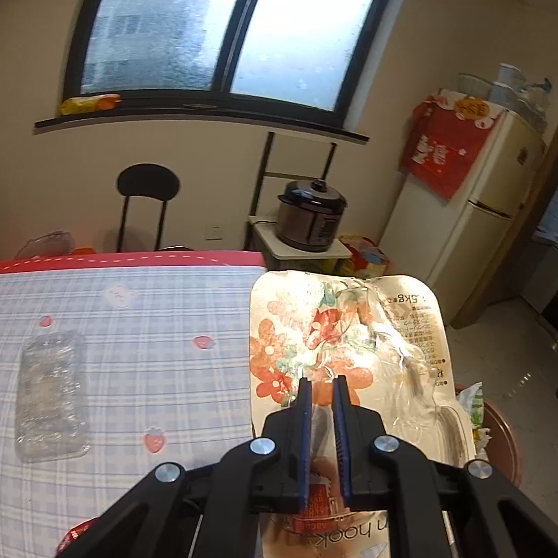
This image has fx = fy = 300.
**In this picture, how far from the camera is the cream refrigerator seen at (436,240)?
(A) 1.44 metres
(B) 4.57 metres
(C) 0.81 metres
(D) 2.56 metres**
A

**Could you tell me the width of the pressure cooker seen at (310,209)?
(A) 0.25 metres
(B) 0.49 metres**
A

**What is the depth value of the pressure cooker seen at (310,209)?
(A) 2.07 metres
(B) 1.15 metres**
B

